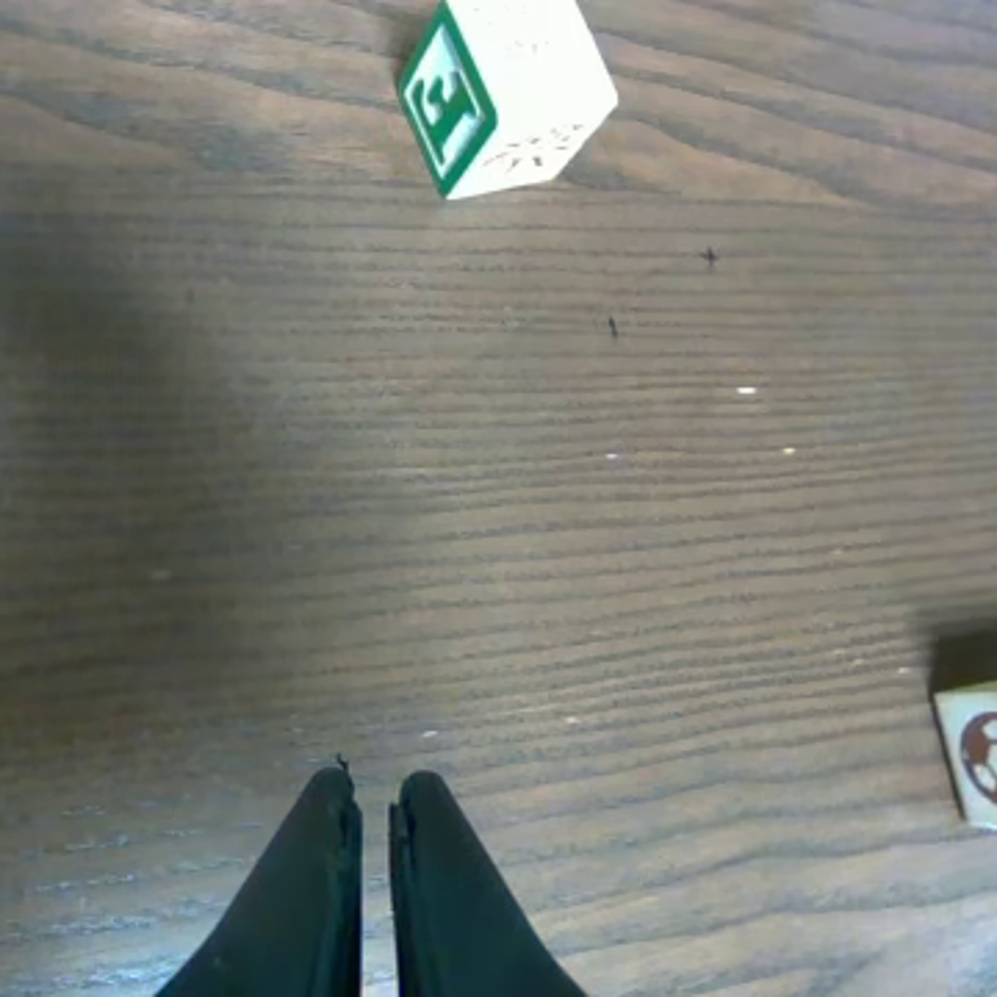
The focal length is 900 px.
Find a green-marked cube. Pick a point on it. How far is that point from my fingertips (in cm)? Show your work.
Where the fingertips would meet: pixel (368, 819), depth ≈ 9.5 cm
Green-marked cube: pixel (508, 101), depth ≈ 17.6 cm
Ahead = object depth − fingertip depth = 17.6 − 9.5 = 8.1 cm
Right of the fingertips ≈ 2.6 cm
Down from the fingertips ≈ -11.2 cm
Straight-line distance = √(ahead² + right² + down²) = √(8.1² + 2.6² + (-11.2)²) = 14.1 cm
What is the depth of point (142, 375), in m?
0.17
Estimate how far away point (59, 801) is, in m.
0.15
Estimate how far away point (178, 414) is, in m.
0.17
